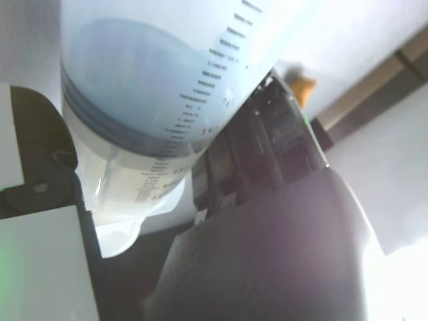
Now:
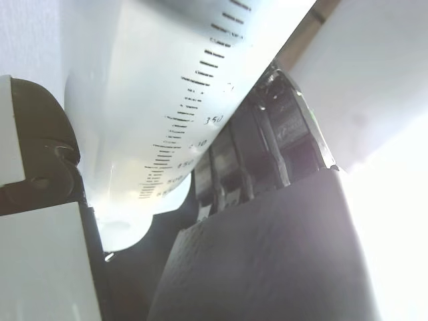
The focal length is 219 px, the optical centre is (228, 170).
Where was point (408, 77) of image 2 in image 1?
out of view
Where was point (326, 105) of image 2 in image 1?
[419, 163]
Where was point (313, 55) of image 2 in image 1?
[413, 106]
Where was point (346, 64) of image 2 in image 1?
out of view
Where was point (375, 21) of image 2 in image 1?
out of view
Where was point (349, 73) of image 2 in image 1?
out of view
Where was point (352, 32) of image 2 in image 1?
out of view
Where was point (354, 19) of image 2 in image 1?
out of view
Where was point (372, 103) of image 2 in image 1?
out of view
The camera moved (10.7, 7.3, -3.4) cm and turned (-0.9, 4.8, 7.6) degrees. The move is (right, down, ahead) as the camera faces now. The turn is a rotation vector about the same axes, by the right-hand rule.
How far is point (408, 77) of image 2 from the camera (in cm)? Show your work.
In image 1: out of view, so can't triangulate
Estimated depth ≈ 36.3 cm
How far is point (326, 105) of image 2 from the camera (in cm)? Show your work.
In image 1: (419, 163)
Lens distortion: small
Corrected for the turn = (419, 163) rotated by (0.9, -4.8, -7.6) degrees = (387, 138)
Parallax in x = 387 - 326 = 61 px
Pixels from centre = 387 - 228 = 159 px
Depth = (focal length * move right - pixels from centre * move ahead) / parallax = (219 * 10.7 - 159 * (-3.4)) / 61 = (2343.3 - (-540.6)) / 61 = 2883.9 / 61 = 47.3 cm
